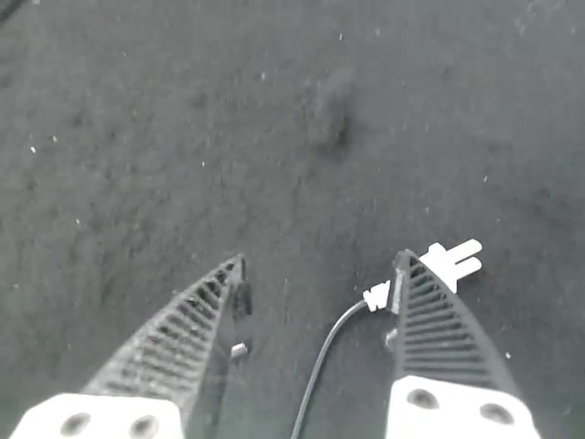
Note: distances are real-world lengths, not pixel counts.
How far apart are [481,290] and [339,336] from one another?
0.067 m

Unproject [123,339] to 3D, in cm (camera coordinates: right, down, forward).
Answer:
(-7.0, 5.4, 17.8)

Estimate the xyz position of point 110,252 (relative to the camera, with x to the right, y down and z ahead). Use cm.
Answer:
(-8.0, 1.8, 18.9)

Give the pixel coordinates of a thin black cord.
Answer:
[318,365]

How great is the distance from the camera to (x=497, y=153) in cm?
20.5

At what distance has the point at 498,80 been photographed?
0.216 m

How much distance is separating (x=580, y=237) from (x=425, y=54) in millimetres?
118

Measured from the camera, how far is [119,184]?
0.649 ft

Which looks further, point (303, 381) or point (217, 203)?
point (217, 203)

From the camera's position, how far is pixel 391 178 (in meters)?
0.201

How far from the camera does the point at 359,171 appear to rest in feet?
0.662

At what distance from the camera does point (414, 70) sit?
0.218 m

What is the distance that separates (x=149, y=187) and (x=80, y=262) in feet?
0.149

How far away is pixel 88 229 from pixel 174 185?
0.043m

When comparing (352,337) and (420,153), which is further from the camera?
(420,153)

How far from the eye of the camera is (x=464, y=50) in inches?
8.71

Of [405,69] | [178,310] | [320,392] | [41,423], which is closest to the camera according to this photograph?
[41,423]

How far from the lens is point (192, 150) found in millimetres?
203
